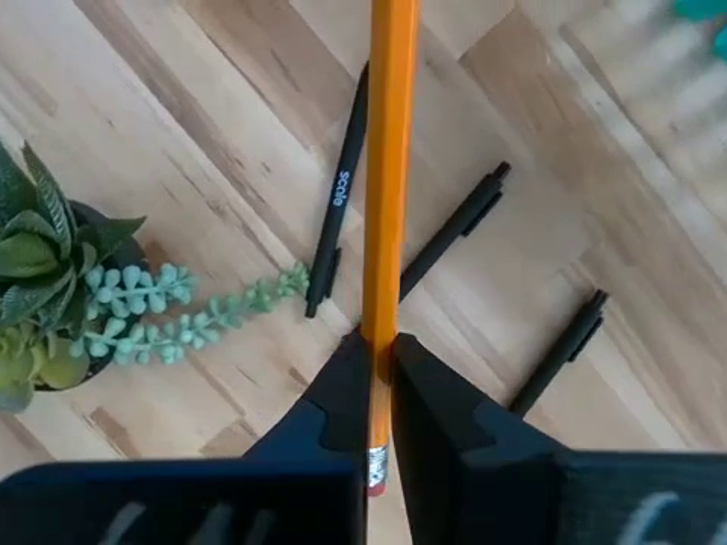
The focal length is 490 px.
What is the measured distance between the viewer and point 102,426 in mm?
309

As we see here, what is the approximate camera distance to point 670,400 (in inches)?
10.93

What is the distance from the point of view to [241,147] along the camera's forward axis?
267 millimetres

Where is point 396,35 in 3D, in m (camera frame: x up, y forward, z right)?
(0.040, 0.084, 0.005)

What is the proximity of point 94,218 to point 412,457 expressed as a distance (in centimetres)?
21.0

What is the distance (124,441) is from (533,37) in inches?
13.16

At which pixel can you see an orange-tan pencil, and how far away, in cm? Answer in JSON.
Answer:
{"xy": [390, 150], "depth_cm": 8.9}

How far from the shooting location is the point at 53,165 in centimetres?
27.8

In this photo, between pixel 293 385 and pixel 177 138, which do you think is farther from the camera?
pixel 293 385

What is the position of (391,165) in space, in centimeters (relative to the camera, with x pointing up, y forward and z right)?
(1.9, 9.0, 0.5)

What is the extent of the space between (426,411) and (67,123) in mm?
290

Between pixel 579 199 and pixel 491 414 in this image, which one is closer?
pixel 491 414

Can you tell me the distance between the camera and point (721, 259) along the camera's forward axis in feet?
0.854

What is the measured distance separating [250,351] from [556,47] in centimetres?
23.0

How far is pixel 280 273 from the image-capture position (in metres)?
0.273

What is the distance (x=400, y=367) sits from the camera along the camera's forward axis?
8.9cm

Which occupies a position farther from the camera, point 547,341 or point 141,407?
point 141,407

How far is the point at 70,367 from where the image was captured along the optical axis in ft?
0.755
